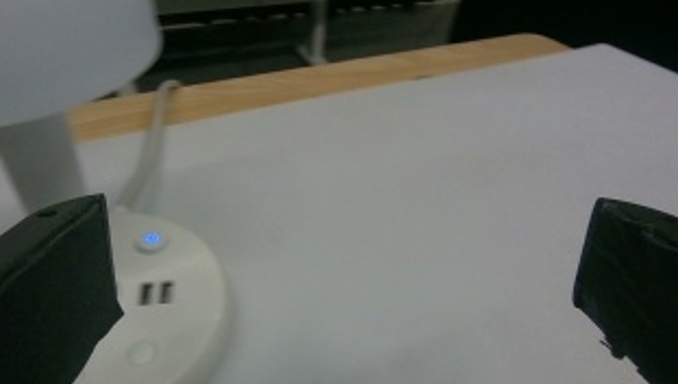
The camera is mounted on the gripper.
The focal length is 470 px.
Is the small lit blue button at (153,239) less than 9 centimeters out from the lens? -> no
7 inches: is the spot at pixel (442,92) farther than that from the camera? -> yes
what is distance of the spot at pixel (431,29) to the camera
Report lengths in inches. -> 87.2 inches
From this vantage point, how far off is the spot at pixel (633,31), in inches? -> 38.3 inches
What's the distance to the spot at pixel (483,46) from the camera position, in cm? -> 59.2 centimeters
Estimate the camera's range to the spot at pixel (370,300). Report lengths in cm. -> 25.5 centimeters
